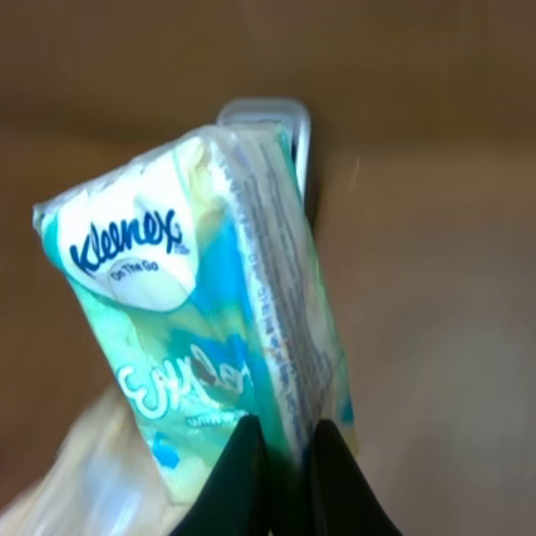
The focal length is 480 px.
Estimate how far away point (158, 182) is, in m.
0.082
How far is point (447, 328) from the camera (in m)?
0.406
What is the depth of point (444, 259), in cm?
42.7
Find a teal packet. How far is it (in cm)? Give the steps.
Position in the image: (177, 237)
Edges: (146, 154), (300, 472)
Size in pixels = √((300 - 146)² + (472 - 154)²) = 353 px
Actual size ≈ 6.1 cm
Distance from the camera = focal length × actual size / size in pixels = 480 × 6.1 / 353 = 8.3 cm
